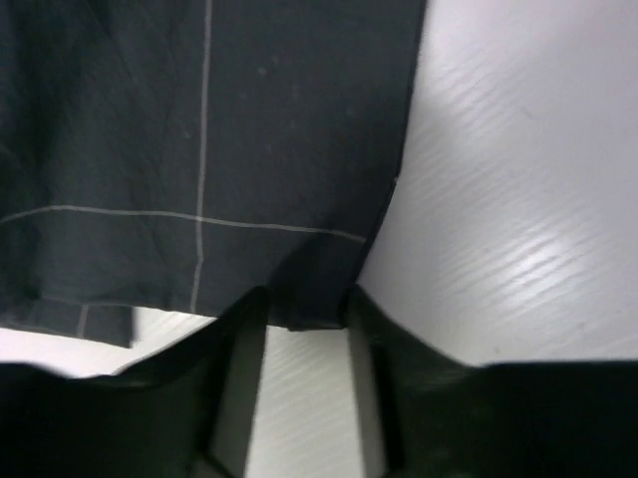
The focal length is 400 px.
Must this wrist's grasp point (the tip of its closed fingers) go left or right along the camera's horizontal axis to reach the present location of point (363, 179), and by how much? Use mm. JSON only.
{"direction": "right", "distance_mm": 20}

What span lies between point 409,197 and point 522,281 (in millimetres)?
51

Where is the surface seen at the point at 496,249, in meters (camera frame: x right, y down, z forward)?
(0.063, 0.003, 0.140)

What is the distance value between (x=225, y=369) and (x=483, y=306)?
0.097 meters

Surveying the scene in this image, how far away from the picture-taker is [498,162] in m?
0.133

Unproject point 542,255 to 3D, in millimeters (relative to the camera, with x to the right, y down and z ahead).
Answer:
(78, 5, 138)

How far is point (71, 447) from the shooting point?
0.146ft

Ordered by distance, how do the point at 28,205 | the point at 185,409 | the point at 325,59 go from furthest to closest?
the point at 28,205, the point at 325,59, the point at 185,409

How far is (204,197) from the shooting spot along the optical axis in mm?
147

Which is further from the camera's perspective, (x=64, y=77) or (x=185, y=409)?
(x=64, y=77)

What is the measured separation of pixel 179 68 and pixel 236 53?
0.022m

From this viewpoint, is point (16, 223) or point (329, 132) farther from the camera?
point (16, 223)

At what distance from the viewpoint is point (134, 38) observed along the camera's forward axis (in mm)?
136

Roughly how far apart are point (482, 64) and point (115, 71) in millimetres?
127

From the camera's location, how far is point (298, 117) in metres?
0.134

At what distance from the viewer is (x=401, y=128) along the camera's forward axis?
0.436 ft

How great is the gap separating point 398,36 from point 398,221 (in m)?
0.062

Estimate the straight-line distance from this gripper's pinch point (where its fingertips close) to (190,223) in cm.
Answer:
5.2

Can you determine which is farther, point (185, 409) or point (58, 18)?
point (58, 18)

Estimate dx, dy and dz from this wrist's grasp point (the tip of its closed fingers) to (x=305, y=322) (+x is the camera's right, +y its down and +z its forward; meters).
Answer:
(-0.001, 0.012, 0.004)

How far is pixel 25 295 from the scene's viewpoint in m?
0.168

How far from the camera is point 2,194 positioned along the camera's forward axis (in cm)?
15.2

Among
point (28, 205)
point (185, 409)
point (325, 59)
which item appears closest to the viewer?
point (185, 409)

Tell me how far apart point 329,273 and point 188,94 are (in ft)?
0.267

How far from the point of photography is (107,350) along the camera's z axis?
18.4 centimetres

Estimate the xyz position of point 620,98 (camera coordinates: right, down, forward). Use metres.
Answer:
(0.094, -0.045, 0.123)

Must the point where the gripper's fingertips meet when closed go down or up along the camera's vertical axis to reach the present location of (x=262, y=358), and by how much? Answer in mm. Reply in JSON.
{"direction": "down", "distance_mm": 25}
